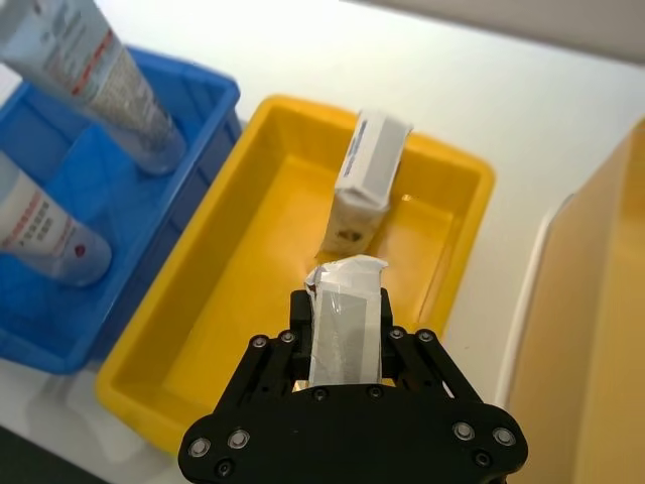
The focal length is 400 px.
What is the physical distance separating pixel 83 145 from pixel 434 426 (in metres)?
0.404

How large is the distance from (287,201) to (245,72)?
162 millimetres

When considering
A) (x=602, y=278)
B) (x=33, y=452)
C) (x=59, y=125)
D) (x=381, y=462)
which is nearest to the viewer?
(x=381, y=462)

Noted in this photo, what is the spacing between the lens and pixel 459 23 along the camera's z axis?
1.380ft

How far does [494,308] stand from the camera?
1.016ft

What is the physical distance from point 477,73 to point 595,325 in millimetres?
290

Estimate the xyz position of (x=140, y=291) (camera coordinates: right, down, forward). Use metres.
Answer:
(-0.131, 0.036, 0.281)

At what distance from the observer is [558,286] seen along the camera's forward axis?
25.8 centimetres

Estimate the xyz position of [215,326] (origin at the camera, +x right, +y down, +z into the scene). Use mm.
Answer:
(-86, 67, 313)

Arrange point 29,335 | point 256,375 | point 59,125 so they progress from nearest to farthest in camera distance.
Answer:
point 256,375 → point 29,335 → point 59,125

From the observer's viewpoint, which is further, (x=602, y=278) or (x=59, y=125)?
(x=59, y=125)

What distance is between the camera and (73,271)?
0.976ft

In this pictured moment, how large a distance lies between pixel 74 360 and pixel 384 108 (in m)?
0.326

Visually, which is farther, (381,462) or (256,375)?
(256,375)

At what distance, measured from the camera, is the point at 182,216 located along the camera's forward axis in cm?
30.3

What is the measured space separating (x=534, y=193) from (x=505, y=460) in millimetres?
293

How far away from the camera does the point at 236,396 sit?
0.428 ft

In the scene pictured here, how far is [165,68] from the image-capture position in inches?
12.68

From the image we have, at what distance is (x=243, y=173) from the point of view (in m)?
0.297

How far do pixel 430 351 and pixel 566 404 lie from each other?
9.7 cm

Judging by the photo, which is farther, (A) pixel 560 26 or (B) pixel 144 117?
(A) pixel 560 26

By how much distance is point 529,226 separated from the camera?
33.2 cm

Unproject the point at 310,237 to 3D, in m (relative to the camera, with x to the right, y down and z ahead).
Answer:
(-0.011, -0.003, 0.334)
